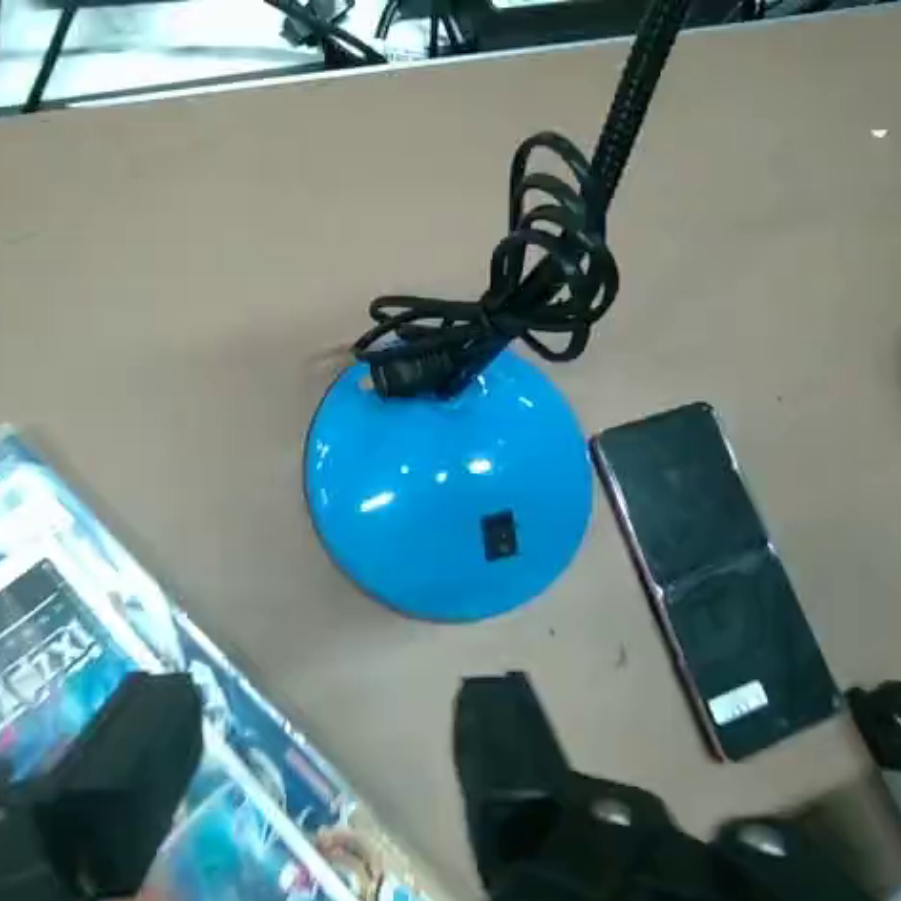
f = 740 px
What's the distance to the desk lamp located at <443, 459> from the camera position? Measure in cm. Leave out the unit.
35.3
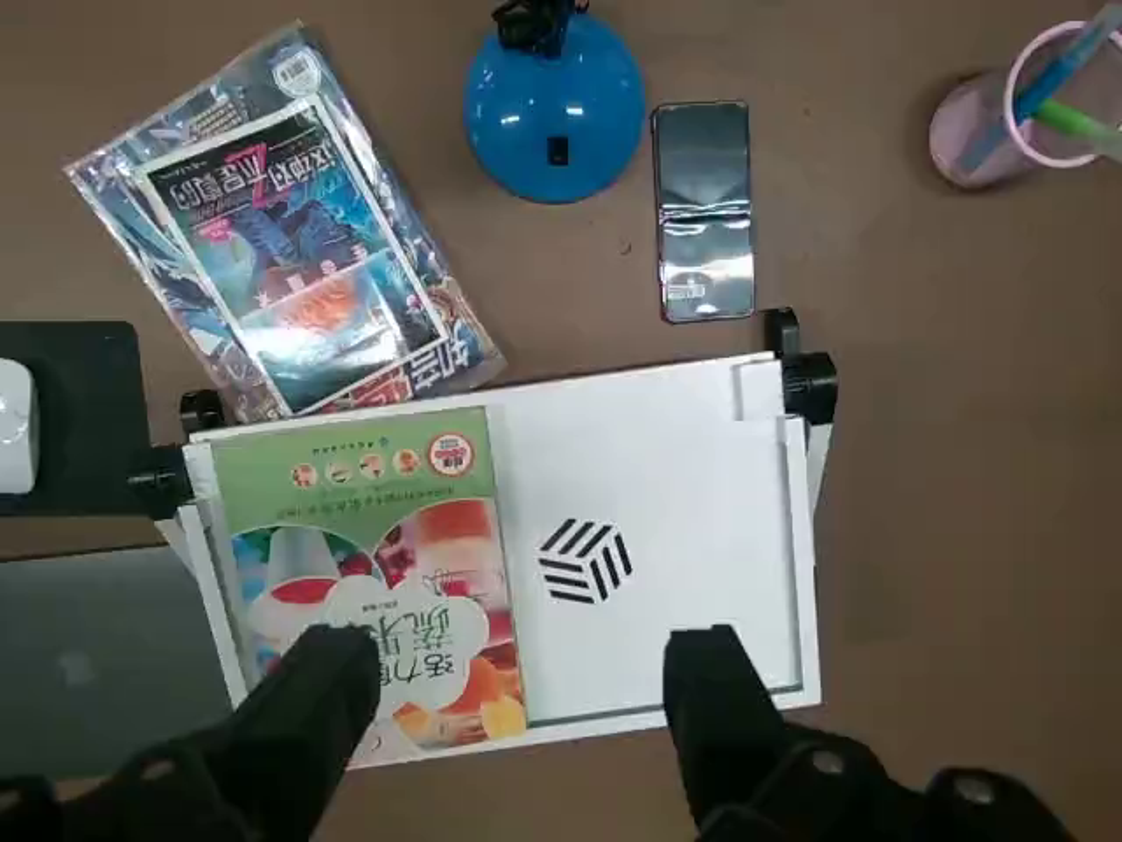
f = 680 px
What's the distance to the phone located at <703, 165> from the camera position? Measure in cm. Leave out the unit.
53.0
